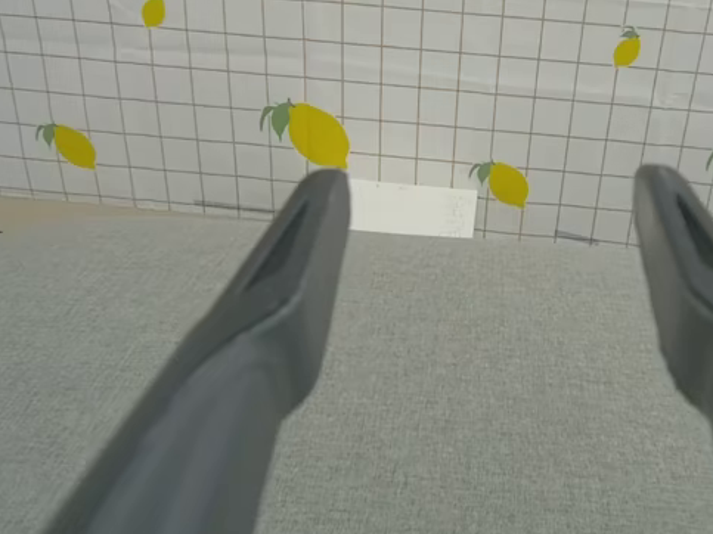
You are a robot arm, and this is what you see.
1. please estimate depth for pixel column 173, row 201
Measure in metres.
1.066 metres
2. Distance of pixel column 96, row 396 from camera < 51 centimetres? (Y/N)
Y
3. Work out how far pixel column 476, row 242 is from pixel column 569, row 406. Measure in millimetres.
169 millimetres
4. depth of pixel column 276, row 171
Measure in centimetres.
100.6 centimetres
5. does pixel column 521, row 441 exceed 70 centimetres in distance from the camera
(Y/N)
N
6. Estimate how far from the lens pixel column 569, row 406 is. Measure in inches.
12.4 inches
